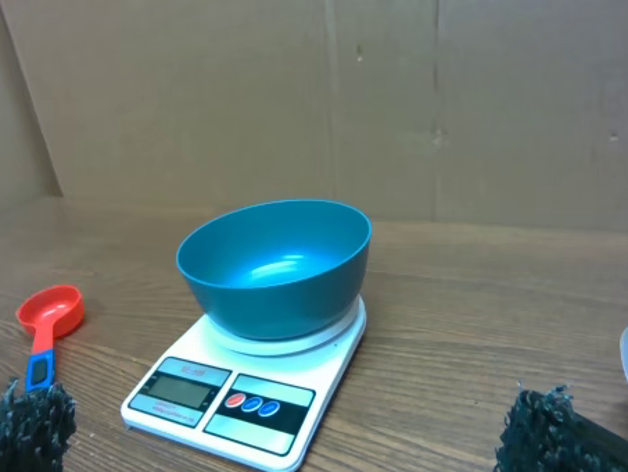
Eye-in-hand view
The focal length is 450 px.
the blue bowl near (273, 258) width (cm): 15.4
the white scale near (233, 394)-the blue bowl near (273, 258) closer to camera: white scale
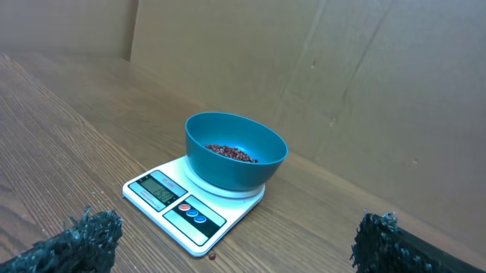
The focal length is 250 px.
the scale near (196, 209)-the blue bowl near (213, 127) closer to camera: scale
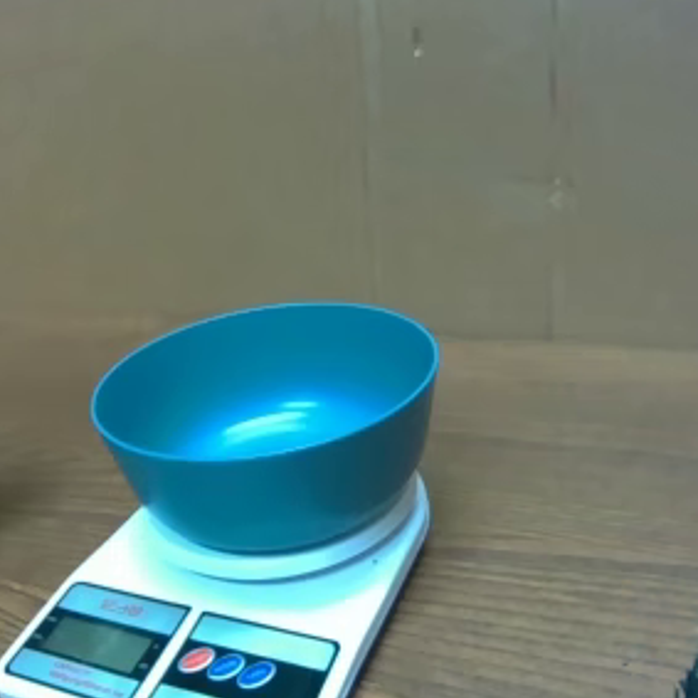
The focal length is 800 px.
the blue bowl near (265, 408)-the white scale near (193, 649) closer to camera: white scale
